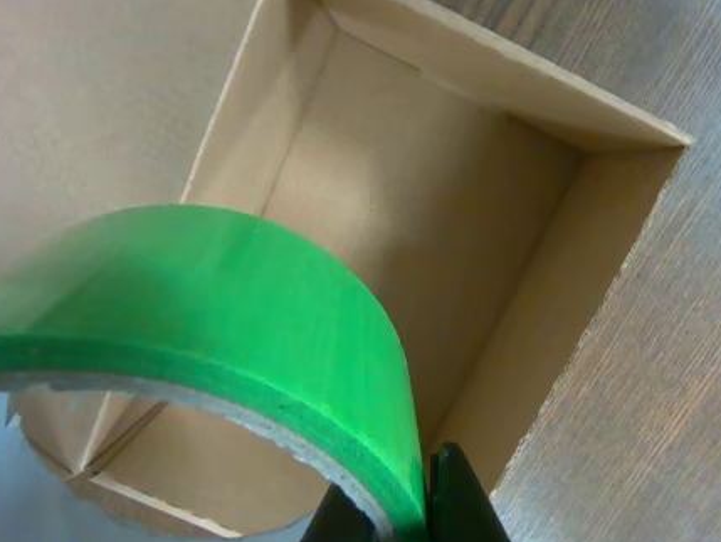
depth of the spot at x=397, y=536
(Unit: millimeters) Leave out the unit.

71

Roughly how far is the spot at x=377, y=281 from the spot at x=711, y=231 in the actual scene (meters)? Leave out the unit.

0.169

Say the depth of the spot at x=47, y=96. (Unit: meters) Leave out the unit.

0.172

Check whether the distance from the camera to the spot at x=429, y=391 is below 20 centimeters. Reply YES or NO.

NO

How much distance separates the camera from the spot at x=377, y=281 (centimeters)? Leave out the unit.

27.7

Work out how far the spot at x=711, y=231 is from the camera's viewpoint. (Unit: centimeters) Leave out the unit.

25.5

